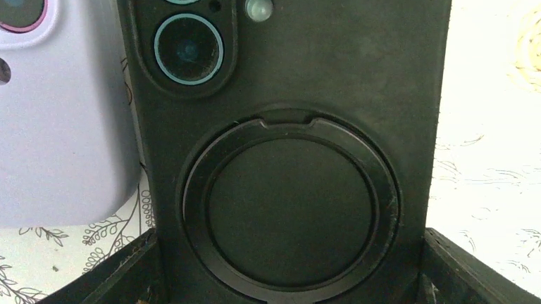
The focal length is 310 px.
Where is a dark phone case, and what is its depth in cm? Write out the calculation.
Location: (299, 136)
Edges: (141, 135), (434, 135)
Size in the image = 434 − 141 = 293 px
Real size ≈ 7.3 cm
Depth = focal length × real size ÷ size in the image = 310 × 7.3 ÷ 293 = 7.7 cm
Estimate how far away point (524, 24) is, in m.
0.079
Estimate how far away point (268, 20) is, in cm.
6.8
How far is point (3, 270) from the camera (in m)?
0.102
